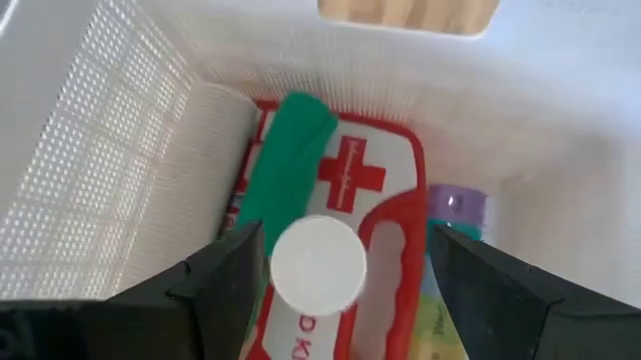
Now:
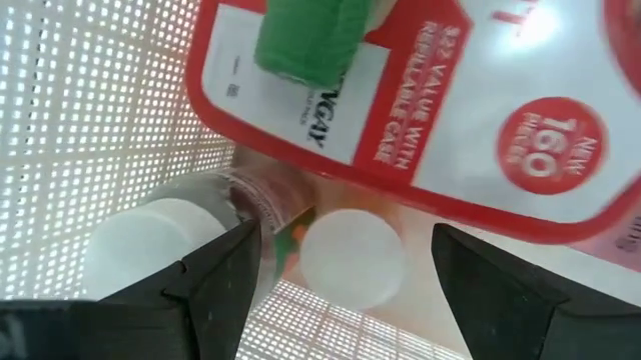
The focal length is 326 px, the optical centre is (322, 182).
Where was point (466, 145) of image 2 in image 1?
out of view
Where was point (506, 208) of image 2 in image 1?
out of view
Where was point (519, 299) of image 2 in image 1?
on the gripper
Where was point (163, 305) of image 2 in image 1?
on the gripper
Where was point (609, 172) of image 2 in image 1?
out of view
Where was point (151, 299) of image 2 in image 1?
on the gripper
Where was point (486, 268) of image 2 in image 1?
on the gripper
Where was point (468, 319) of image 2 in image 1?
on the gripper
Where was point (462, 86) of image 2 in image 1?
out of view
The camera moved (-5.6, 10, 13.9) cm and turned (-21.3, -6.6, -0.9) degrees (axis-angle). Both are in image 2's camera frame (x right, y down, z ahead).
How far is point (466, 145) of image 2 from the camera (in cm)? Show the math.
Same point in image 1: out of view, so can't triangulate
Estimated depth ≈ 10.2 cm
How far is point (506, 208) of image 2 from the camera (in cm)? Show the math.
Same point in image 1: out of view, so can't triangulate
Estimated depth ≈ 10.2 cm
